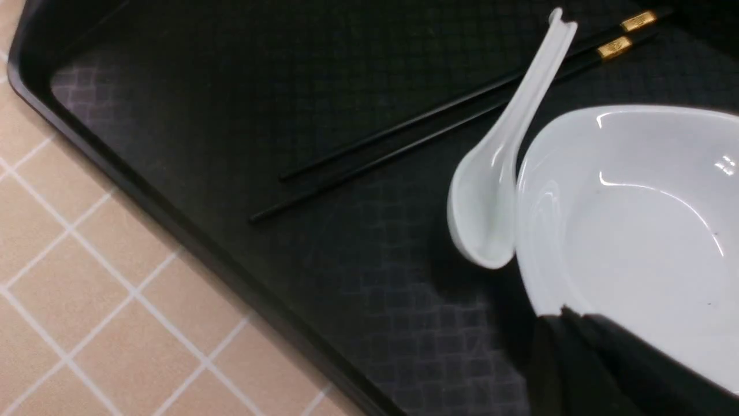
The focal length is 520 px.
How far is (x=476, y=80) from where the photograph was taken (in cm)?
28.1

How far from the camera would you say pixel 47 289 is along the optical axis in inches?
9.56

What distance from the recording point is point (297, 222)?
252 millimetres

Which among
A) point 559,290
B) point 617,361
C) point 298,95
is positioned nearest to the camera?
point 617,361

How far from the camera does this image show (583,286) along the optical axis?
23.4 centimetres

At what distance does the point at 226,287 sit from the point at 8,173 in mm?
130

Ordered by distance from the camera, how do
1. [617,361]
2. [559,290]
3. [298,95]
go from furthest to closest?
1. [298,95]
2. [559,290]
3. [617,361]

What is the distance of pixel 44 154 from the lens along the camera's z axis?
10.55 inches

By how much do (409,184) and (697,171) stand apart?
0.133m

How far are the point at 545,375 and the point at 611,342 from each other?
0.015 meters

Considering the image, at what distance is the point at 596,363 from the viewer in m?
0.089

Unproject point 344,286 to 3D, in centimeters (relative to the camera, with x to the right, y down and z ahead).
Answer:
(-1.7, 3.2, 24.0)

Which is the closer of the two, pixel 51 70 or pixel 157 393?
pixel 157 393

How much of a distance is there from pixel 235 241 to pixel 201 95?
0.086 metres

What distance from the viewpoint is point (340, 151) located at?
264mm

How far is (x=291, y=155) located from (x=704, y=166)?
19.5cm

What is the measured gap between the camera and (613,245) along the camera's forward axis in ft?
0.792

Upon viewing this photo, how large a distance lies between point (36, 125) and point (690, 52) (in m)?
0.351

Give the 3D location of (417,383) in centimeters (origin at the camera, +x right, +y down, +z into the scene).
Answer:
(1.6, 7.1, 22.4)

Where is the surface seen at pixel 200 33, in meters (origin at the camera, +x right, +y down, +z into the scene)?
(-0.101, -0.103, 0.294)

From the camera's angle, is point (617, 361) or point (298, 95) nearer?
point (617, 361)

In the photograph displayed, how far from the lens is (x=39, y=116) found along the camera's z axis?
0.276 meters

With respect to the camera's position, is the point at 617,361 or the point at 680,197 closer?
the point at 617,361
